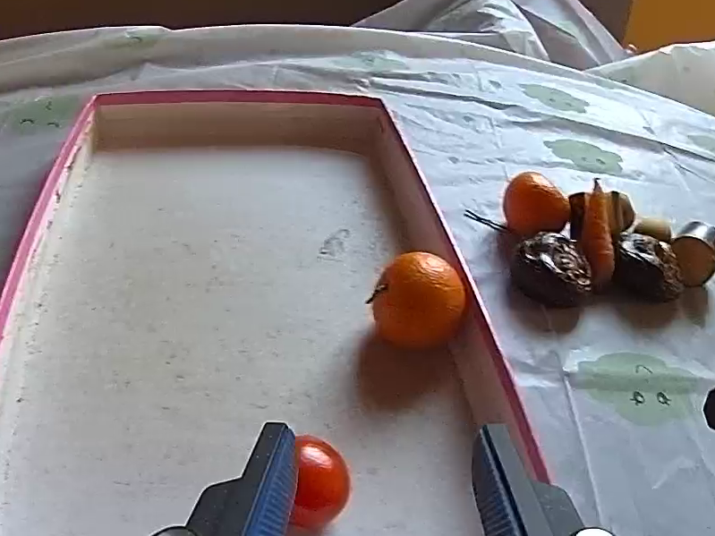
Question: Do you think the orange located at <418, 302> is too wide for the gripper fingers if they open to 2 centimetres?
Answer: yep

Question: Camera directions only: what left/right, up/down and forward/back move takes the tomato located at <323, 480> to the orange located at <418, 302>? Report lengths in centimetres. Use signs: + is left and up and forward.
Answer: [-3.1, 5.3, 5.2]

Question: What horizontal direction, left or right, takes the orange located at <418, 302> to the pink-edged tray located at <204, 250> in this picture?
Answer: left

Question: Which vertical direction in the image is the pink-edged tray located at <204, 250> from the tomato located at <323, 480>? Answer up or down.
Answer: up

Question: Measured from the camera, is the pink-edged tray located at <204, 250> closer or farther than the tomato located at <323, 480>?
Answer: farther

